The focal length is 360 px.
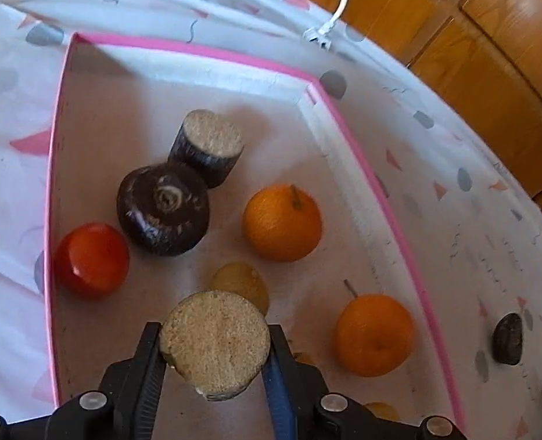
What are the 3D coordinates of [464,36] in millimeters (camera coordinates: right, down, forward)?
(293, -266, 416)

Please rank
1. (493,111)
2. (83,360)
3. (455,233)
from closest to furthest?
(83,360)
(455,233)
(493,111)

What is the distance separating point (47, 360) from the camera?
107mm

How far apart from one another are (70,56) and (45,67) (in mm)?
38

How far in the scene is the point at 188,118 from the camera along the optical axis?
173mm

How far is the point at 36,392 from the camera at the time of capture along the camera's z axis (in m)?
0.099

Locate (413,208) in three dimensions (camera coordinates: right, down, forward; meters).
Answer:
(0.129, -0.011, 0.304)

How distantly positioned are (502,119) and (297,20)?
363 millimetres

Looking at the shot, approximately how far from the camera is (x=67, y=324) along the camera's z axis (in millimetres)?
116

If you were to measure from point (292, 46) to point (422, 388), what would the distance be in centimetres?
29.5

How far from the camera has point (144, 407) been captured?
7.3 centimetres

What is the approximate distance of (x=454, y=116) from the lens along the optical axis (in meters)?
0.487

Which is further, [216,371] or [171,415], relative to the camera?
[171,415]

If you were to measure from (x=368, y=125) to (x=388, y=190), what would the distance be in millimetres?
84

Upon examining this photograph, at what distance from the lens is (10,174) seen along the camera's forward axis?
0.453 ft

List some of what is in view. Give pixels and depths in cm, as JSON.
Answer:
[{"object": "yellowish fruit", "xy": [241, 282], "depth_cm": 14.3}, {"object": "pink-rimmed tray", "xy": [191, 53], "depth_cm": 22.2}, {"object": "dark round bulb", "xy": [164, 208], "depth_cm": 14.3}, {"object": "red fruit", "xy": [91, 260], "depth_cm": 11.3}, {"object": "small dark fruit", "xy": [508, 338], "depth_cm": 26.2}]

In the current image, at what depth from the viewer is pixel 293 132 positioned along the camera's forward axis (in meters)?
0.258

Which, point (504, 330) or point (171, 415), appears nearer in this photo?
point (171, 415)
